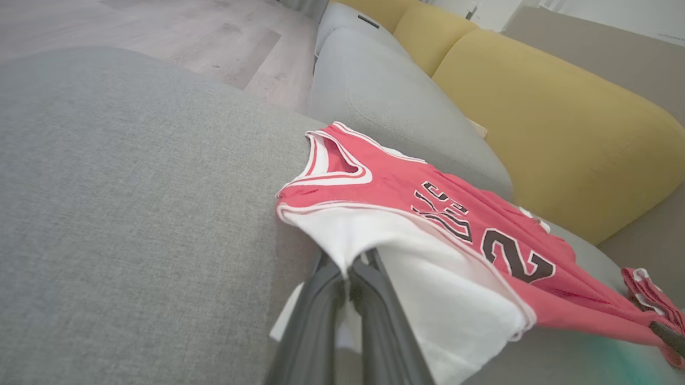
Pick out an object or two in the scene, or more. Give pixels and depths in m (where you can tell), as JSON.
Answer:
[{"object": "yellow cushion", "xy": [548, 109], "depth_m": 0.812}, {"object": "garment", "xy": [435, 215]}]

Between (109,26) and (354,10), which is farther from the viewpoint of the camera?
(354,10)

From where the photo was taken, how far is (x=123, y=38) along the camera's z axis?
1054 mm

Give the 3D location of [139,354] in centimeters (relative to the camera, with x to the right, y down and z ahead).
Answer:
(-9.2, 7.4, 11.8)

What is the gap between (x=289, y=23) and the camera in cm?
253.5

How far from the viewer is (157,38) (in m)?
1.182

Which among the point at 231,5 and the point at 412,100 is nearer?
the point at 412,100

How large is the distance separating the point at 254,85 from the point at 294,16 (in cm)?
208.4

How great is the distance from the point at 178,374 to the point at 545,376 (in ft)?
0.876

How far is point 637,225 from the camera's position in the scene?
0.745 metres

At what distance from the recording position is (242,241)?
7.17 inches

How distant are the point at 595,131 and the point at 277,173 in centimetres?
82.0

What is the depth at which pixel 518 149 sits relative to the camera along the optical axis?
0.859m

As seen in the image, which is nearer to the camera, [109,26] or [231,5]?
[109,26]

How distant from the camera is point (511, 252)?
0.914ft

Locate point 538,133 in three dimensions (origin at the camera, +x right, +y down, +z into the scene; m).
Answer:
(0.586, -0.177, 0.816)

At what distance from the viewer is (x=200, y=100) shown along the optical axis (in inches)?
11.67

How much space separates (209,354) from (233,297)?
3.1 centimetres
